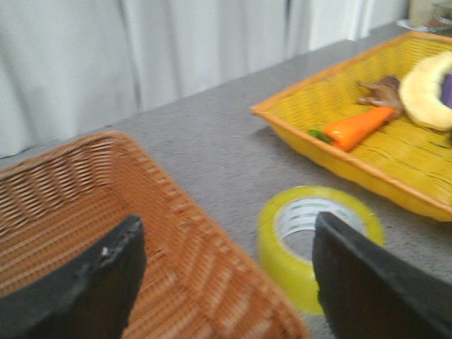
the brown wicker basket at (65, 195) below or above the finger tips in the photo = Above
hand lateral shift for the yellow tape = 0.07 m right
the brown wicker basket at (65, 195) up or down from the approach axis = Down
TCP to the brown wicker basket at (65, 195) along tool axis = 0.27 m
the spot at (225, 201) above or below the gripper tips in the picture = Above
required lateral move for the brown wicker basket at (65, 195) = Left
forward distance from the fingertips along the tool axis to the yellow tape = 0.21 m
